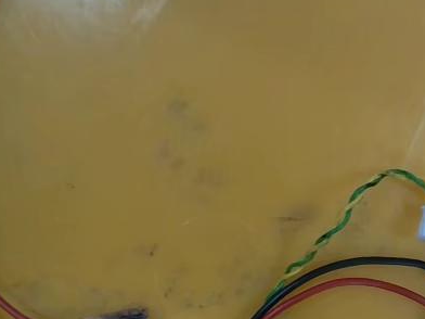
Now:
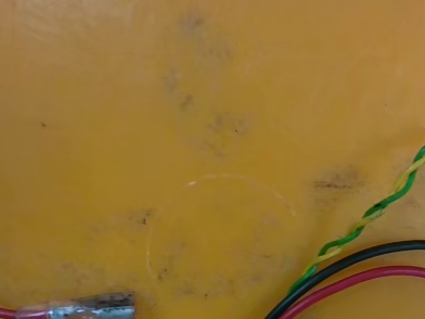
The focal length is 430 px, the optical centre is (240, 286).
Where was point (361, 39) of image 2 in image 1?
[306, 109]
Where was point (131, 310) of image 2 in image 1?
out of view
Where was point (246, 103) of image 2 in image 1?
[223, 162]
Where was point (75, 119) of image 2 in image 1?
[95, 181]
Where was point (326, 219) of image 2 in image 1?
[290, 245]
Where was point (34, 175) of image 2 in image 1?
[67, 223]
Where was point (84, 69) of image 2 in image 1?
[100, 145]
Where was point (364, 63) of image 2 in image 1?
[310, 127]
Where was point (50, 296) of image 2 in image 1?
[83, 313]
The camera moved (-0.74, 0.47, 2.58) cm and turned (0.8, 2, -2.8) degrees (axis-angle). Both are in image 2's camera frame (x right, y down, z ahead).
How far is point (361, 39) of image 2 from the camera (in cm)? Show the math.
Match in image 1: (306, 109)
Lens distortion: small
Corrected for the turn = (306, 109) rotated by (-0.8, -2, 2.8) degrees = (299, 120)
Disparity in y = 120 - 39 = 81 px
Pixels from centre = 120 - 286 = -166 px
Depth = (focal length * move down - pixels from centre * move ahead) / disparity = (430 * 0.47 - (-166) * 2.58) / 81 = (202.1 - (-428.28)) / 81 = 630.38 / 81 = 7.8 cm
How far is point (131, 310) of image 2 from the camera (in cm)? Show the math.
Match in image 1: out of view, so can't triangulate
Depth ≈ 8.3 cm
